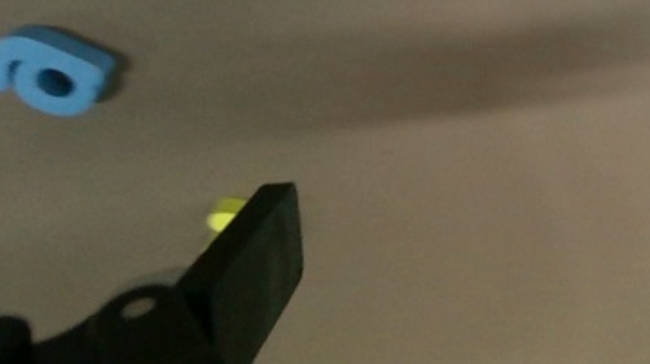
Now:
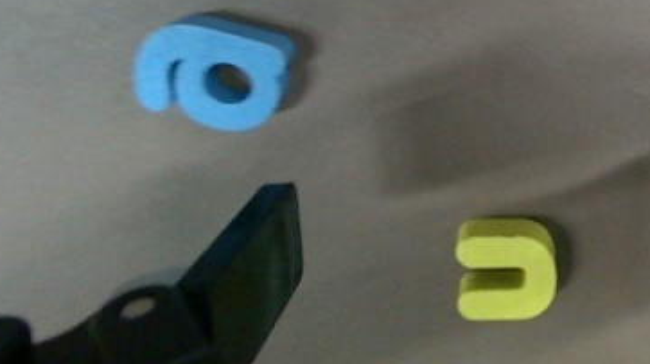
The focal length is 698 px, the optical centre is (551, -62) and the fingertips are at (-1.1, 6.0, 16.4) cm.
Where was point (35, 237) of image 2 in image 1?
out of view
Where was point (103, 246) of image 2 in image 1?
out of view
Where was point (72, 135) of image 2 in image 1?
out of view
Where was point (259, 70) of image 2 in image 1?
[81, 78]
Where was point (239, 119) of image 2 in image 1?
[63, 107]
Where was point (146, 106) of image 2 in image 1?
out of view
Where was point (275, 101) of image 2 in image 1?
[93, 98]
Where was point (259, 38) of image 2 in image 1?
[83, 56]
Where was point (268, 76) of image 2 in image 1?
[88, 83]
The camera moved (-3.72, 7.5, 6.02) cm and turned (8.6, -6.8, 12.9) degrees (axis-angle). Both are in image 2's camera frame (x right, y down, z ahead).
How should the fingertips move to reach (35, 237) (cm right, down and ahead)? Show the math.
Same point in image 1: out of view, so can't triangulate
Estimated depth ~ 17.2 cm
Right of the camera ~ -12.9 cm
Down from the camera ~ 7.5 cm
From the fingertips = (right, down, depth) - fingertips = (-12.9, 7.5, 17.2) - (-1.1, 6.0, 16.4) = (-11.8, 1.5, 0.8) cm
Between the fingers? no
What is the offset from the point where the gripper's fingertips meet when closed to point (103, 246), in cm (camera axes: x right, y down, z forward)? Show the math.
Same point in image 1: out of view, so can't triangulate
Estimated depth ~ 17.3 cm
Right of the camera ~ -11.3 cm
Down from the camera ~ 7.8 cm
From the fingertips = (right, down, depth) - fingertips = (-11.3, 7.8, 17.3) - (-1.1, 6.0, 16.4) = (-10.2, 1.8, 0.9) cm
Between the fingers? no
